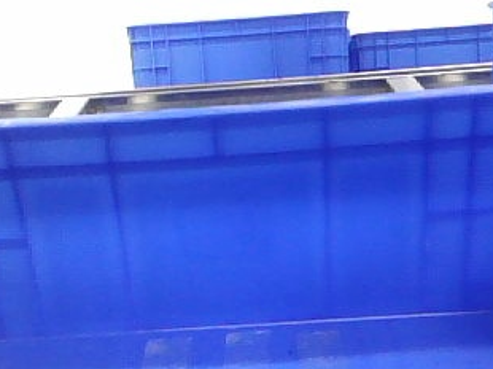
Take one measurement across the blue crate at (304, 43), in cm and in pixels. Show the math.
Actual span ~ 40.5 cm
Edge pixels: (132, 57), (348, 41)
Apparent span = sqrt((348 - 132)**2 + (57 - 41)**2) = 217 px
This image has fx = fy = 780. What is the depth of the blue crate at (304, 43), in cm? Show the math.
Depth = focal length * actual span / apparent span = 780 * 40.5 / 217 = 145.6 cm
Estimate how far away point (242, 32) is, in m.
1.458
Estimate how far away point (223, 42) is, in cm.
146.1
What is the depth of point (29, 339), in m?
0.546
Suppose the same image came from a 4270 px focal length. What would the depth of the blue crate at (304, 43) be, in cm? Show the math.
Depth = focal length * actual span / apparent span = 4270 * 40.5 / 217 = 796.9 cm
